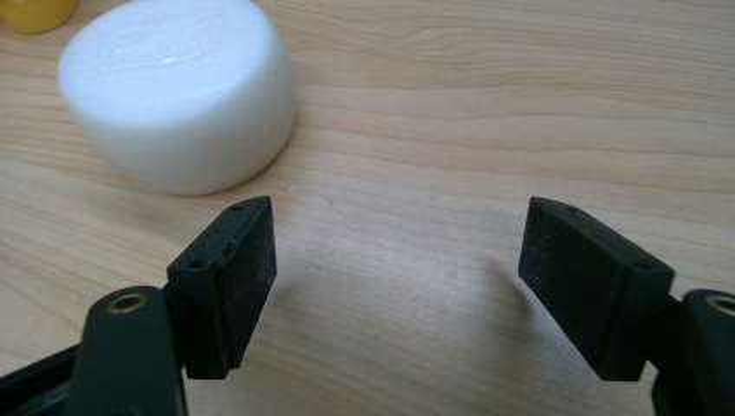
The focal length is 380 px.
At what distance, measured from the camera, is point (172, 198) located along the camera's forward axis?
12.5cm

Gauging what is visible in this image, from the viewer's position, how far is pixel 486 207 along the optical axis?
120mm

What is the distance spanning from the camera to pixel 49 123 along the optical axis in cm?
14.3

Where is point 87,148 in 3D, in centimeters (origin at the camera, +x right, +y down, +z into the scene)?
(-10.2, -2.2, 13.6)

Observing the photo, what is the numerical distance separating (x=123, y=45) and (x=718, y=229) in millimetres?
186

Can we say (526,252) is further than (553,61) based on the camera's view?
No

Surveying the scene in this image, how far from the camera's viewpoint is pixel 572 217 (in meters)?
0.08

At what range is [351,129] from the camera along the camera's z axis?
5.43 inches

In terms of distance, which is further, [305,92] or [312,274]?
[305,92]

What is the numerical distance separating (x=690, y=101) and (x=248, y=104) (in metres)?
0.16

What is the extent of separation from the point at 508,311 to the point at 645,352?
0.133 ft

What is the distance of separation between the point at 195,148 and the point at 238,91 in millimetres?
19

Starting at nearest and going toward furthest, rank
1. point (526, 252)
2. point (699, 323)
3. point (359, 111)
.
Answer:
point (699, 323), point (526, 252), point (359, 111)

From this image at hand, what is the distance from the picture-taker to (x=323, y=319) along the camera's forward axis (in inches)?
4.08

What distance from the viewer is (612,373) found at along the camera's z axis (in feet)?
0.22

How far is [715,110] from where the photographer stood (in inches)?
5.47

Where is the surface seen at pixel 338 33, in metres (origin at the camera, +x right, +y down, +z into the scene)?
(-0.012, -0.077, 0.166)

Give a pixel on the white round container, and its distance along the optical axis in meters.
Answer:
[177,91], 0.099 meters
